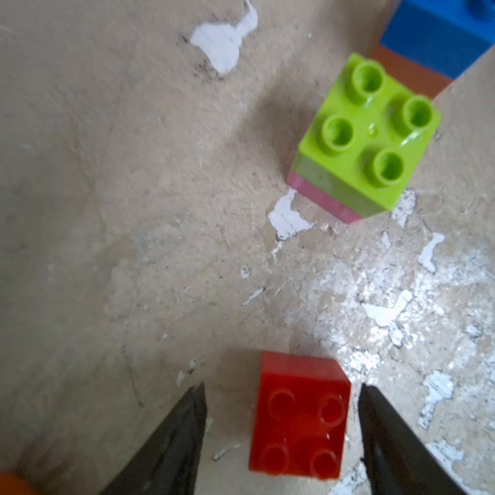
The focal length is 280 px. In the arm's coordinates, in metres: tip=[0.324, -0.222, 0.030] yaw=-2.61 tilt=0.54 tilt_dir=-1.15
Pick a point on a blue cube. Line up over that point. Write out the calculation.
Blue cube: pixel (440, 33)
Where the gripper would land: (286, 403)
Gap right in the picture: about 0.048 m
Gap up in the picture: about 0.112 m
Picture right, in the arm's axes = (cos(yaw), sin(yaw)) = (cos(-2.61), sin(-2.61)) = (-0.862, -0.507)
Picture up, in the arm's axes = (-sin(yaw), cos(yaw)) = (0.507, -0.862)
Move = gap right * picture right + gap up * picture up = 0.048 * (-0.862, -0.507) + 0.112 * (0.507, -0.862) = (0.015, -0.121) m
New position = tip + move = (0.324, -0.222) + (0.015, -0.121) = (0.339, -0.343) m
Distance to move = sqrt(0.015^2 + (-0.121)^2) = 0.122 m
Lined up before the move (within 0.02 m)? 0.122 >= 0.02, so no
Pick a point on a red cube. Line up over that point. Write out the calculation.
Red cube: pixel (304, 389)
Where the gripper would land: (286, 403)
Gap right in the picture: about 0.006 m
Gap up in the picture: about 0.005 m
Picture right, in the arm's axes = (cos(yaw), sin(yaw)) = (cos(-2.61), sin(-2.61)) = (-0.862, -0.507)
Picture up, in the arm's axes = (-sin(yaw), cos(yaw)) = (0.507, -0.862)
Move = gap right * picture right + gap up * picture up = 0.006 * (-0.862, -0.507) + 0.005 * (0.507, -0.862) = (-0.003, -0.007) m
New position = tip + move = (0.324, -0.222) + (-0.003, -0.007) = (0.321, -0.229) m
Distance to move = sqrt((-0.003)^2 + (-0.007)^2) = 0.008 m
Lined up before the move (within 0.02 m)? 0.008 < 0.02, so yes
